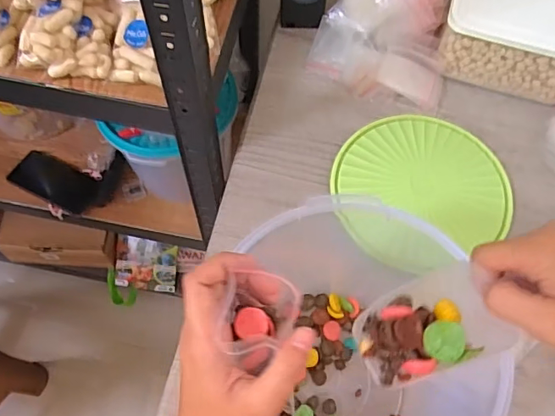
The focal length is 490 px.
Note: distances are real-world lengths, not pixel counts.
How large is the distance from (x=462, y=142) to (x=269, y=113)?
240 mm

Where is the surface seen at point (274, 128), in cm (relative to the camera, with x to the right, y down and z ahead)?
(-0.5, -9.9, 62.8)

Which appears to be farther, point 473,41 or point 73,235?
point 73,235

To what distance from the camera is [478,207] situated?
1.879 feet

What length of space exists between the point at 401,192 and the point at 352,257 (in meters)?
0.111

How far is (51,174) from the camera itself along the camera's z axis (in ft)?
3.393

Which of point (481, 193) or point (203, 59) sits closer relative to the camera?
point (203, 59)

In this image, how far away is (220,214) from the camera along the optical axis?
58.2 cm

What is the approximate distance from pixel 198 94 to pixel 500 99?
0.407m

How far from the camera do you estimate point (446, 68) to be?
655mm

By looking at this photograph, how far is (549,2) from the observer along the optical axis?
0.621m

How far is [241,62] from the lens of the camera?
0.860m

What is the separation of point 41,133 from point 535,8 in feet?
2.708

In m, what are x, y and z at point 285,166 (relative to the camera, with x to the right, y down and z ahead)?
(0.010, -0.049, 0.606)

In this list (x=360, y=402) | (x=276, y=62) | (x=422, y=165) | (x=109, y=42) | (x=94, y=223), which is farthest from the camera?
(x=94, y=223)

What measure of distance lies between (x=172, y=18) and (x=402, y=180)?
12.36 inches

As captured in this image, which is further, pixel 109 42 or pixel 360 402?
pixel 109 42

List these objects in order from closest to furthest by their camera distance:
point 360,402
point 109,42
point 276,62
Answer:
1. point 360,402
2. point 109,42
3. point 276,62

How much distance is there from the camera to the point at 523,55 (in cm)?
61.4

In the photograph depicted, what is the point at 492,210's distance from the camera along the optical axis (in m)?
0.575

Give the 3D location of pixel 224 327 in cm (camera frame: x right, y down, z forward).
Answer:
(-2.9, 6.4, 25.7)

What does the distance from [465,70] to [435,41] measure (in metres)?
0.054

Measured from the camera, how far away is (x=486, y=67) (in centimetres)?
64.2
